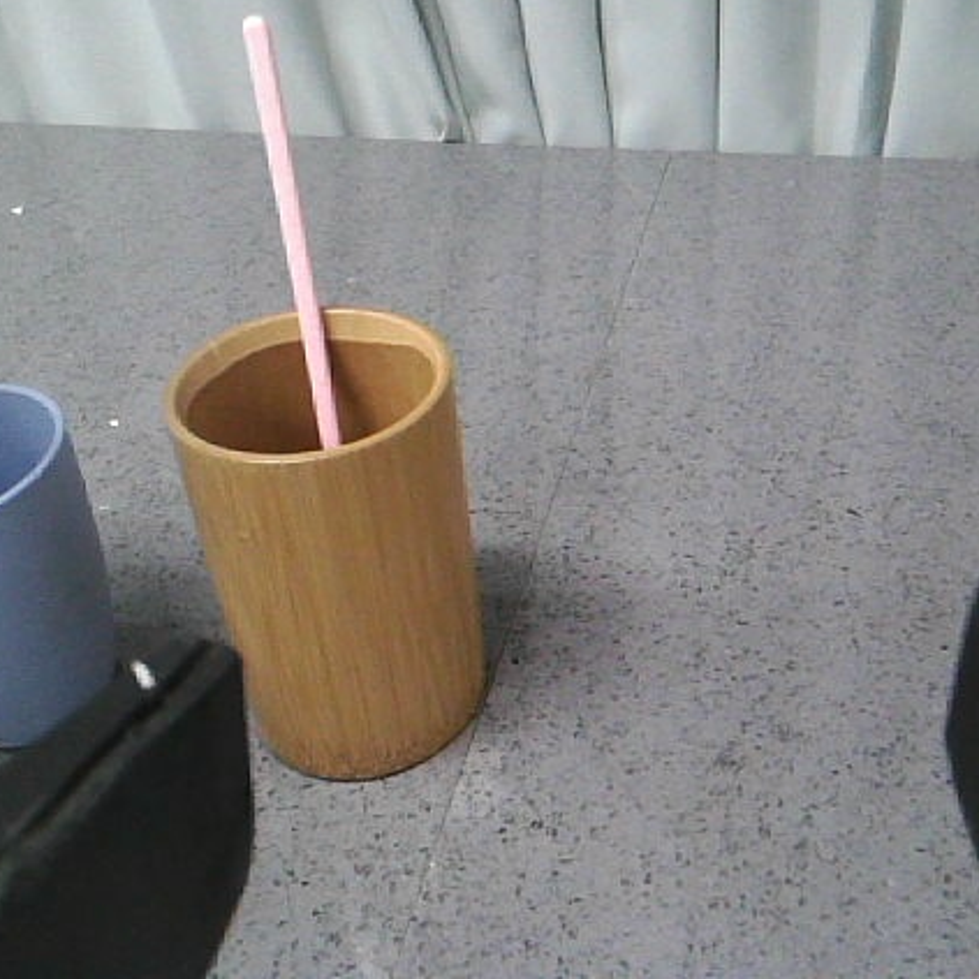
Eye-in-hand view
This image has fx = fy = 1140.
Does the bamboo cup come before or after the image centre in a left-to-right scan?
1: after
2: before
2
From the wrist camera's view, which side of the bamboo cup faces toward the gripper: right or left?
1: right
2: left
1
